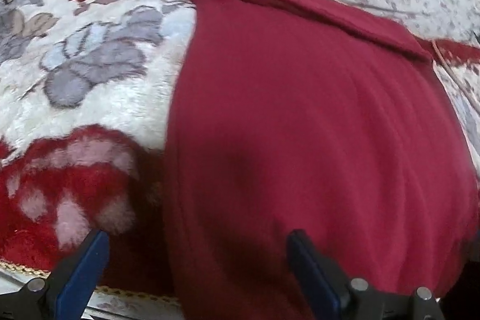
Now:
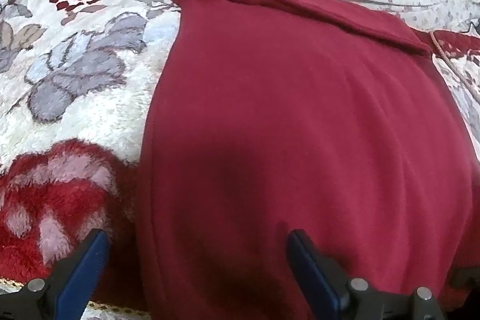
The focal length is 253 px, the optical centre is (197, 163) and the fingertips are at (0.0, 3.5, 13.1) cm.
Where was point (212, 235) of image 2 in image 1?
[231, 221]
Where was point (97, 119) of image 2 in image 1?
[118, 107]
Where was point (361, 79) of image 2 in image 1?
[365, 82]
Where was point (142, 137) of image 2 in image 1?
[165, 126]
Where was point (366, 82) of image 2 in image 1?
[370, 85]
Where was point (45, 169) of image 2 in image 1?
[64, 153]
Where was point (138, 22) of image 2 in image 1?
[155, 15]
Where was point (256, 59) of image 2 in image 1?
[268, 58]
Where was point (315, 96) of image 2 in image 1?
[322, 96]
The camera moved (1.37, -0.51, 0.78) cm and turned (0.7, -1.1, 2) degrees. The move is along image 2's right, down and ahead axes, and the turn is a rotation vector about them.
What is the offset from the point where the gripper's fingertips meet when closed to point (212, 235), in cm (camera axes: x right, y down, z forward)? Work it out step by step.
Match in image 1: (231, 221)
Lens distortion: small
With the camera's turn undone = (231, 221) rotated by (-0.7, 1.1, -2) degrees = (238, 223)
Shift in x = 238 − 212 = 26 px
Pixels from centre = 238 − 197 = 41 px
Depth = (focal length × move right − pixels from centre × move ahead) / shift = (253 × 1.37 − 41 × 0.78) / 26 = (346.61 − 31.98) / 26 = 314.63 / 26 = 12.1 cm
Right of the camera = (x − centre x) × depth / focal length = (212 − 197) × 12.1 / 253 = 0.7 cm
Down from the camera = (y − centre y) × depth / focal length = (235 − 163) × 12.1 / 253 = 3.4 cm
Offset = (right, down, depth) − fingertips = (0.7, 3.4, 12.1) − (0.0, 3.5, 13.1) = (0.7, -0.1, -1.0) cm
Between the fingers? yes
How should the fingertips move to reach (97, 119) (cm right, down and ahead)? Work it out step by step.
Match in image 1: (118, 107)
Lens distortion: too large to triangulate
Depth ≈ 14.9 cm
Right of the camera ≈ -6.3 cm
Down from the camera ≈ -2.7 cm
Offset = (right, down, depth) − fingertips = (-6.3, -2.7, 14.9) − (0.0, 3.5, 13.1) = (-6.3, -6.2, 1.8) cm
Between the fingers? no
